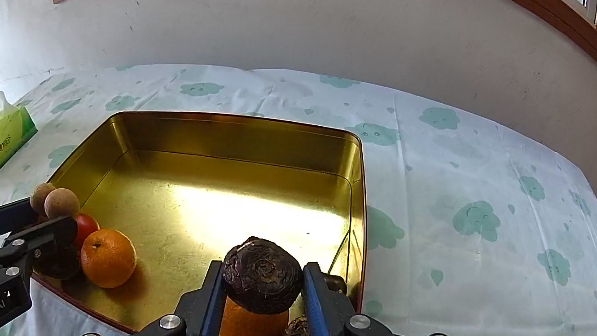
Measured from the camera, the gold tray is 23.9cm away.
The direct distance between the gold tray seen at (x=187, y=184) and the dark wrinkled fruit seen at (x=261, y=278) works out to 15.4cm.
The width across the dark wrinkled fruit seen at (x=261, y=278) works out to 3.4cm.
